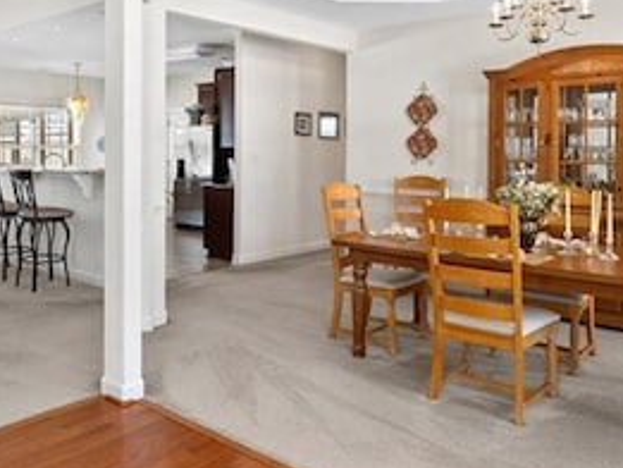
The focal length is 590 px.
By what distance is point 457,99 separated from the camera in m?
5.81

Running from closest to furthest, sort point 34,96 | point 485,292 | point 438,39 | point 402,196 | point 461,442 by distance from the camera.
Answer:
point 461,442
point 485,292
point 402,196
point 438,39
point 34,96

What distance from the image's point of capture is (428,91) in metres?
5.97

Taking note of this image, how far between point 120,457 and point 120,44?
1.91 meters

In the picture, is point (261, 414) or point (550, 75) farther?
point (550, 75)

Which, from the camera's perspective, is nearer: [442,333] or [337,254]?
[442,333]

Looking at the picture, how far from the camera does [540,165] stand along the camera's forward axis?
16.3 ft

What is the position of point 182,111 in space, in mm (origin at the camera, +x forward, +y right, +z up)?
(9768, -2281, 2159)

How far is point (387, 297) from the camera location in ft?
12.3

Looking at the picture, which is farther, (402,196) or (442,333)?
(402,196)

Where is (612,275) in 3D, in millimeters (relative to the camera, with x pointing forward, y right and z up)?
(2925, 1300, -151)

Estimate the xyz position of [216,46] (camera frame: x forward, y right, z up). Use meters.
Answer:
(7.01, -1.22, 2.37)

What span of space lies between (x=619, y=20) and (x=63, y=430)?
4.97 m

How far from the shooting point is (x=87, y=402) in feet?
9.72

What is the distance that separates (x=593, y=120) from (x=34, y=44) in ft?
20.0

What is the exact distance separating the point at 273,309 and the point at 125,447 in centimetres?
225

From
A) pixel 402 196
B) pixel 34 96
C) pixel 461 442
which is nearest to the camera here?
pixel 461 442

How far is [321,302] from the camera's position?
5.02 meters

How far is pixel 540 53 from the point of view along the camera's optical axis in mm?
5051

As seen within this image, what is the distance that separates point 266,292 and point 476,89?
8.92ft

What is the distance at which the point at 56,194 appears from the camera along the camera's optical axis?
568 centimetres

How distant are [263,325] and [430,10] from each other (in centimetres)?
335

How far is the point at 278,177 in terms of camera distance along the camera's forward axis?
680cm
